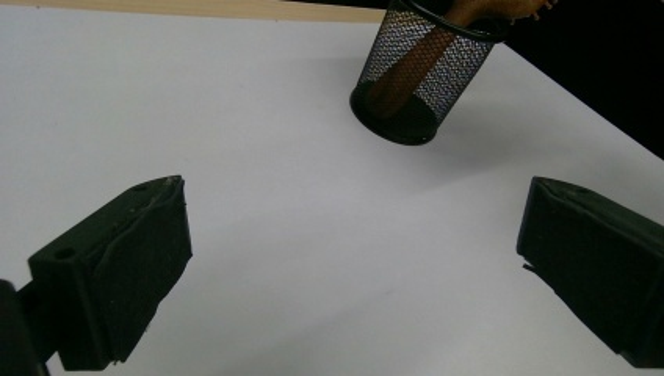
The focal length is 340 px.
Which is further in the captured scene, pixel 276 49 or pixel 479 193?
pixel 276 49

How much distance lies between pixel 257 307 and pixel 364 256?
6.8cm

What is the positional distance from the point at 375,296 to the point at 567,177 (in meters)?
0.264

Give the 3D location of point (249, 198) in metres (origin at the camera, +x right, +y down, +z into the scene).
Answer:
(-0.048, 0.006, 0.200)

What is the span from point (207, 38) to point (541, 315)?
33.2 cm

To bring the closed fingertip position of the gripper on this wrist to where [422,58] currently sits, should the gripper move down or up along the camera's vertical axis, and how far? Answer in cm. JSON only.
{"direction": "up", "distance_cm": 9.1}

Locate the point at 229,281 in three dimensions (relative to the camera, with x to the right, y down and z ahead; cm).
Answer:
(-5.0, 4.5, 16.4)

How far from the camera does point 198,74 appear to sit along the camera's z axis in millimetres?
261

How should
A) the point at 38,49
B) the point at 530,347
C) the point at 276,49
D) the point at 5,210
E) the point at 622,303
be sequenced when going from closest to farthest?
the point at 622,303
the point at 5,210
the point at 530,347
the point at 38,49
the point at 276,49

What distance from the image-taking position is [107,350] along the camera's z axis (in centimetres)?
6.0

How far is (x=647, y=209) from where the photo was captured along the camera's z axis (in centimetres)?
33.8

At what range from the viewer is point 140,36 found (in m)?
0.271

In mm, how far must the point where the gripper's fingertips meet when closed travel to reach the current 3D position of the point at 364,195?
120

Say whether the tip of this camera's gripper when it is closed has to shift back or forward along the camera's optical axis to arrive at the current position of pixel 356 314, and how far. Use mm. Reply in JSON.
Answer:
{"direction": "forward", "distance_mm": 62}

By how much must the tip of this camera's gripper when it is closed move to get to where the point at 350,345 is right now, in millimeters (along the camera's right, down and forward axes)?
(-1, 73, 50)

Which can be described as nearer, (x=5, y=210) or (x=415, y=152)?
(x=5, y=210)

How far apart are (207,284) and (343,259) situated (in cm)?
7.3

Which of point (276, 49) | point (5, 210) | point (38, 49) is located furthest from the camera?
point (276, 49)

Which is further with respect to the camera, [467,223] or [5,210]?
[467,223]

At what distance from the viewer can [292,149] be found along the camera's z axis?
238mm

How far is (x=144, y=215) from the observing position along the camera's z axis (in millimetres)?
69

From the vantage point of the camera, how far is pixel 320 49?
1.139 ft

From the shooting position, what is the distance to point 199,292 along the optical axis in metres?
0.157

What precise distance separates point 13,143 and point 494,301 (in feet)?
0.924

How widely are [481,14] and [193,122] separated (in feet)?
0.726

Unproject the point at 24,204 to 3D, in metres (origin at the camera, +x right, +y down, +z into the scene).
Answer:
(-0.144, 0.008, 0.158)

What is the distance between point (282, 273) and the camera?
0.575 feet
